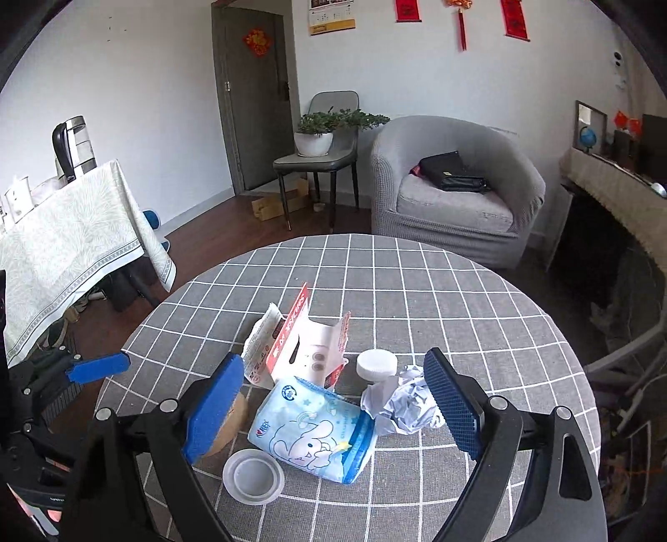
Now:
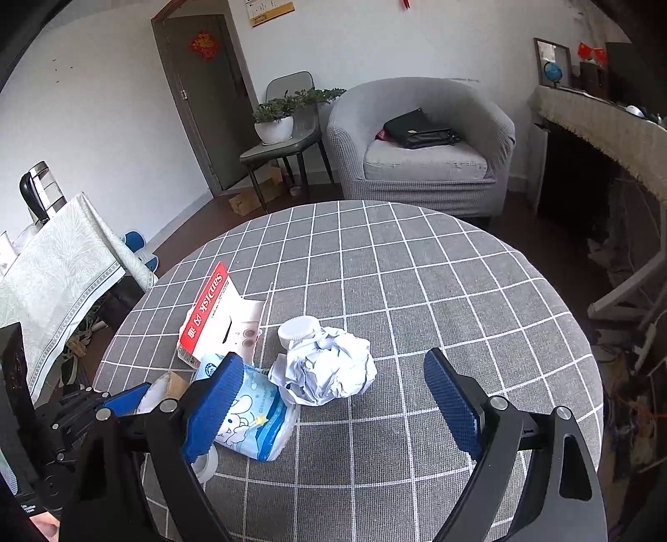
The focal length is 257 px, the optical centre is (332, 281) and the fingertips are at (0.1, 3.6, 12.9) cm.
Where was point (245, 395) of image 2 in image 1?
[325, 420]
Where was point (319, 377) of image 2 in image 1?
[422, 410]
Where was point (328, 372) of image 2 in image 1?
[430, 407]
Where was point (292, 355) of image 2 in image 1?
[402, 390]
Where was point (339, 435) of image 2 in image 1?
[412, 459]
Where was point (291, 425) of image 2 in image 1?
[372, 451]
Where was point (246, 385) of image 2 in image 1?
[324, 410]
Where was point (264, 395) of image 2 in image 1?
[344, 421]
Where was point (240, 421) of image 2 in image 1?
[322, 445]
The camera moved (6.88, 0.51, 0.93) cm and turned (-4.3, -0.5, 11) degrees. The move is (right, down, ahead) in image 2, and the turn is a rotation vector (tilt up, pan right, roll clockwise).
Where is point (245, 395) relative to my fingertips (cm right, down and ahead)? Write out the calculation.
In image 1: (325, 420)
Lens distortion: too large to triangulate
Depth ~ 14.6 cm
Right of the camera ~ -5.6 cm
Down from the camera ~ 7.3 cm
Offset = (right, down, depth) - fingertips = (-5.6, 7.3, 14.6) - (0.1, 3.6, 12.9) = (-5.7, 3.7, 1.7) cm
Between the fingers? no
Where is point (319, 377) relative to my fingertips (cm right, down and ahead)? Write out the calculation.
In image 1: (422, 410)
Lens distortion: too large to triangulate
Depth ~ 11.7 cm
Right of the camera ~ -0.6 cm
Down from the camera ~ 4.6 cm
Offset = (right, down, depth) - fingertips = (-0.6, 4.6, 11.7) - (0.1, 3.6, 12.9) = (-0.7, 1.0, -1.2) cm
Between the fingers? yes
